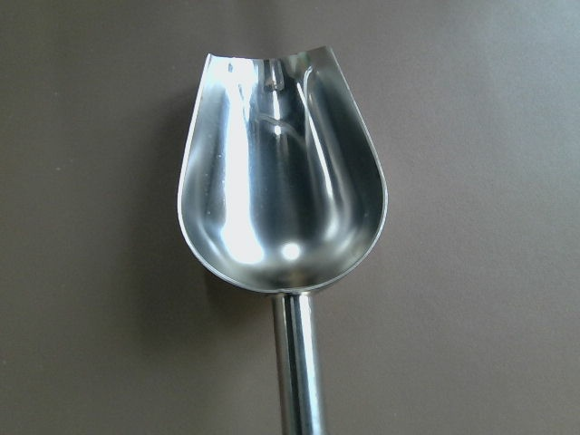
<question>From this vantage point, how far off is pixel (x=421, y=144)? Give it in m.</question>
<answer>0.244 m</answer>
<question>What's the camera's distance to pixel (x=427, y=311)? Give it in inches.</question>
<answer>8.9 in</answer>
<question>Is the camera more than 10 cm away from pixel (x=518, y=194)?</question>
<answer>Yes</answer>
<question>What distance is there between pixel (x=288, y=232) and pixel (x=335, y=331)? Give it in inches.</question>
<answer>2.5 in</answer>
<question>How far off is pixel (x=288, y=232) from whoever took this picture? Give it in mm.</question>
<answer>201 mm</answer>
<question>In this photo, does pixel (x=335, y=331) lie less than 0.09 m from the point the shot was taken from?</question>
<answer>No</answer>
